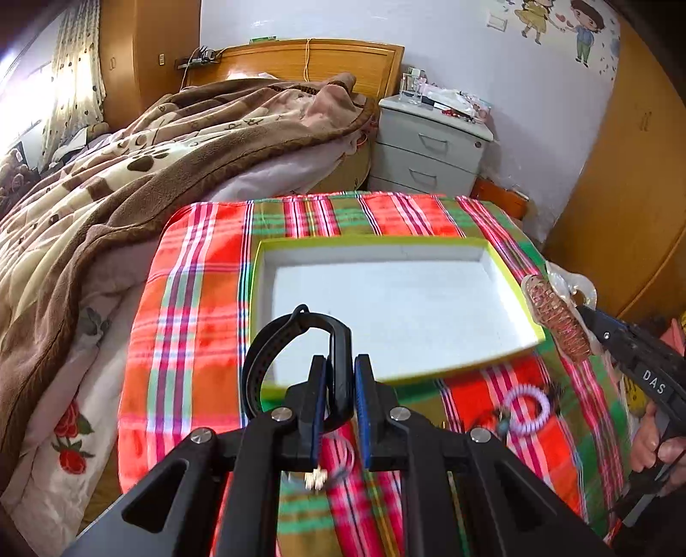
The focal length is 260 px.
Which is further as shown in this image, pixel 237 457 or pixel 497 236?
pixel 497 236

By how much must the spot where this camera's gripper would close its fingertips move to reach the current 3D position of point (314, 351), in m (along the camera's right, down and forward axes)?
(-0.020, 0.013, 0.085)

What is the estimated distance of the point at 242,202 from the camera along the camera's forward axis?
1.106 feet

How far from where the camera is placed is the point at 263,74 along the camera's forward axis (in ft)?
3.288

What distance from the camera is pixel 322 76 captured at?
3.179ft

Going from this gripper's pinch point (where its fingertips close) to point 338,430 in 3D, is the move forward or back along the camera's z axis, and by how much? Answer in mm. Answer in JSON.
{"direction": "forward", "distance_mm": 45}

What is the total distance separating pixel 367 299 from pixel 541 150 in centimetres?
134.8

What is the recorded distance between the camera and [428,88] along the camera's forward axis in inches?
30.24

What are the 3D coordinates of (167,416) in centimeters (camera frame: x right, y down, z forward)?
(-13.6, 9.6, 16.0)

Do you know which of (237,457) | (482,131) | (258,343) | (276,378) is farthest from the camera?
(482,131)

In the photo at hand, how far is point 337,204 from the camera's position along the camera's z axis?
35.4 cm

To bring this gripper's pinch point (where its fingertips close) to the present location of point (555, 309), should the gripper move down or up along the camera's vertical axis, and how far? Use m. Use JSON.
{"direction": "up", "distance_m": 0.025}

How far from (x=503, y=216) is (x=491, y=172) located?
29.49 inches

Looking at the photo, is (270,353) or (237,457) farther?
(270,353)

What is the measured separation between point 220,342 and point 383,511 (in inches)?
7.50

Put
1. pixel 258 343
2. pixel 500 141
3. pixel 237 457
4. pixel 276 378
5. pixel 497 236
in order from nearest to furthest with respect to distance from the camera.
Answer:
1. pixel 237 457
2. pixel 258 343
3. pixel 276 378
4. pixel 497 236
5. pixel 500 141

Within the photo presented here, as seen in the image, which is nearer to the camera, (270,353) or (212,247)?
(270,353)

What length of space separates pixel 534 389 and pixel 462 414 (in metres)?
0.087

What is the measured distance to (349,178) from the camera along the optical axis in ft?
2.700

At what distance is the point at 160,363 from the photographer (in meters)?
0.188

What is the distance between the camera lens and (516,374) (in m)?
0.215

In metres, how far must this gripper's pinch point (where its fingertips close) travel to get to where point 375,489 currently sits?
0.110

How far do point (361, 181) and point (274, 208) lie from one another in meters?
0.660

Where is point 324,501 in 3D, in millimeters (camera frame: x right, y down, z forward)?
(-10, 144, 142)

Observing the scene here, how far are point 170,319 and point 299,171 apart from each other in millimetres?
452

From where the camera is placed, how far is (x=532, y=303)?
15.6cm

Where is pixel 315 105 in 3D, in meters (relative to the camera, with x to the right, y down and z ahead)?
(-0.078, -0.619, 0.700)
